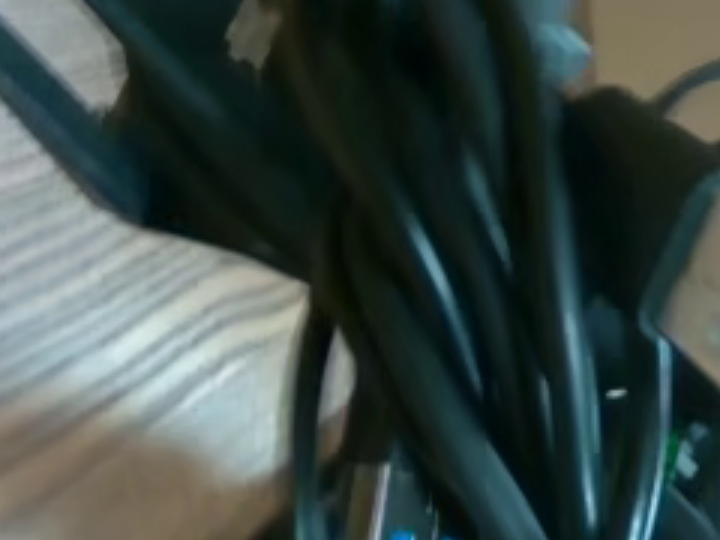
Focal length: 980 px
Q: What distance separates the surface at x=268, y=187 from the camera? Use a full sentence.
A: In this image, the depth of the surface at x=268, y=187 is roughly 153 mm.
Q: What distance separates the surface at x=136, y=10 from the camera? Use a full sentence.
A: In this image, the depth of the surface at x=136, y=10 is roughly 147 mm.
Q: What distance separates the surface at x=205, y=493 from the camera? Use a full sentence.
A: In this image, the depth of the surface at x=205, y=493 is roughly 450 mm.
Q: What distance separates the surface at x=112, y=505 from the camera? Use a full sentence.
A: In this image, the depth of the surface at x=112, y=505 is roughly 405 mm.
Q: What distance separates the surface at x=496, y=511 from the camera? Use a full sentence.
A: In this image, the depth of the surface at x=496, y=511 is roughly 90 mm.
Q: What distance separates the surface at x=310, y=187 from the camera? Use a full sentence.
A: In this image, the depth of the surface at x=310, y=187 is roughly 152 mm.
